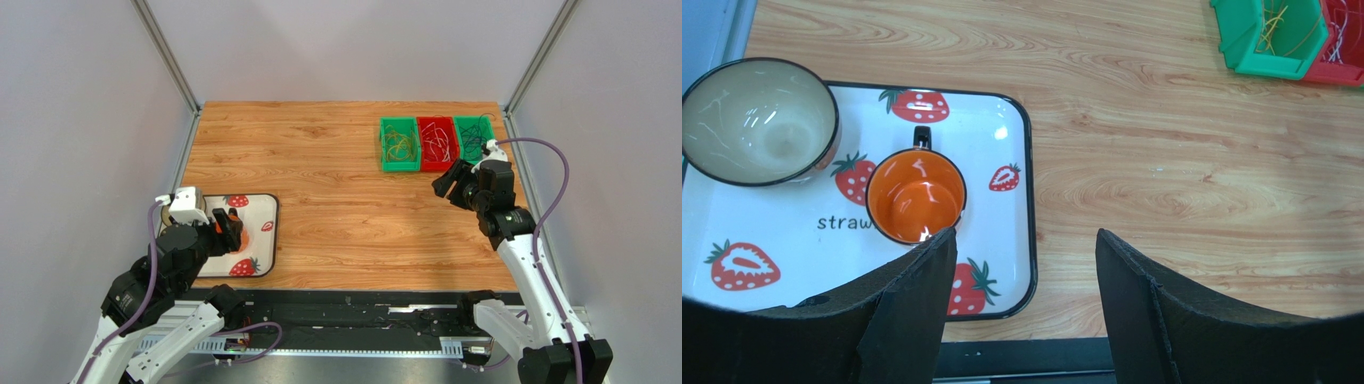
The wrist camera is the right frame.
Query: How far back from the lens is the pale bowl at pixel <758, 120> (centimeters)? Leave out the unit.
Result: 34.6
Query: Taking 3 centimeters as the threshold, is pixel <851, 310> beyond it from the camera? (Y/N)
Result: Y.
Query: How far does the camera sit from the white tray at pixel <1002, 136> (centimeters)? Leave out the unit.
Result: 43.2
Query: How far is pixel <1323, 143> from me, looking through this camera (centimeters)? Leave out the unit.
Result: 55.3
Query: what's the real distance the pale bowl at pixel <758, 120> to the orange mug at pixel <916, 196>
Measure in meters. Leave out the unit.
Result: 0.173
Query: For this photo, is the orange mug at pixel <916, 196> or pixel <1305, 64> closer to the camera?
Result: orange mug at pixel <916, 196>
